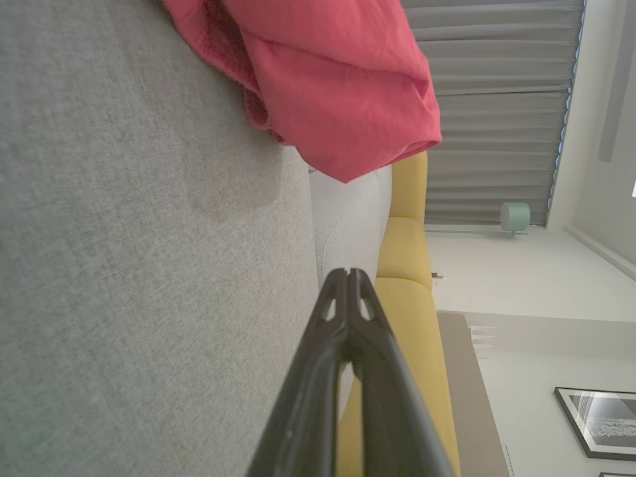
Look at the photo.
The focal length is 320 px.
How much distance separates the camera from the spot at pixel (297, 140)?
The spot at pixel (297, 140) sits 17.4 cm from the camera.

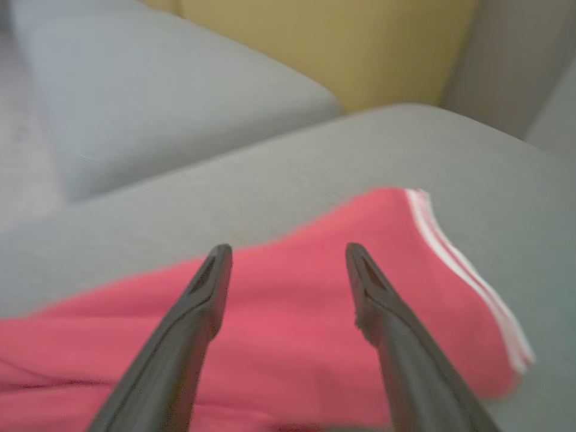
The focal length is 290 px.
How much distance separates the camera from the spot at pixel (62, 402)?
The spot at pixel (62, 402) sits 15.3 cm from the camera.

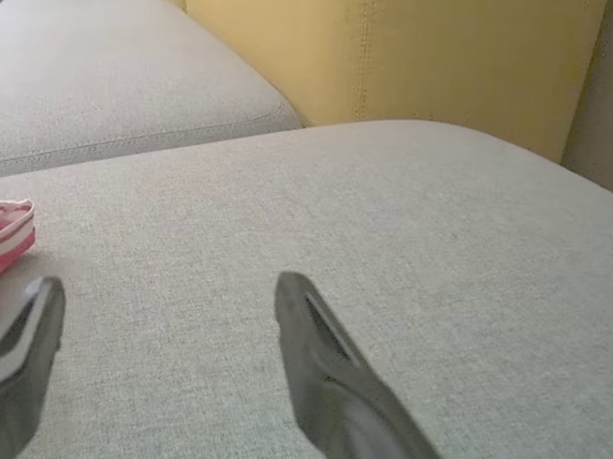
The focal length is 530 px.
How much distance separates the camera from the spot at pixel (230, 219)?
The spot at pixel (230, 219) sits 33.3 cm from the camera.

